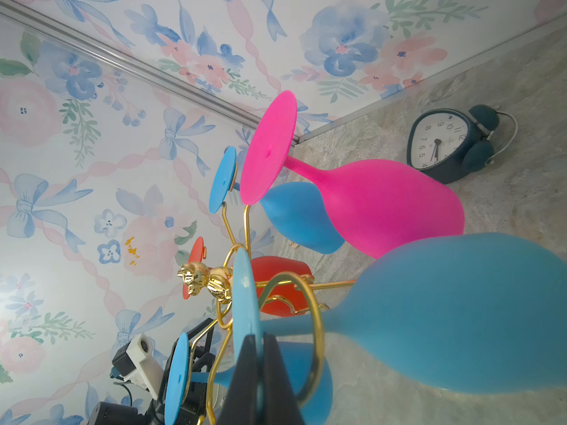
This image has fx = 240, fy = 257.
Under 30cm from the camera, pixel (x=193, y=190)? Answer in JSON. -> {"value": false}
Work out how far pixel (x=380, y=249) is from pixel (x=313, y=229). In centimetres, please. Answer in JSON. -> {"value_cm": 9.9}
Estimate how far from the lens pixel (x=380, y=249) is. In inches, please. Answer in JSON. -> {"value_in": 8.0}
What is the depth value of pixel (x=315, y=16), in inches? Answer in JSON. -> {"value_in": 15.5}
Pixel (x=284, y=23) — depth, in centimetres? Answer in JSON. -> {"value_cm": 41.8}
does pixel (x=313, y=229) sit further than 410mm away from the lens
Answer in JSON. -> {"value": false}
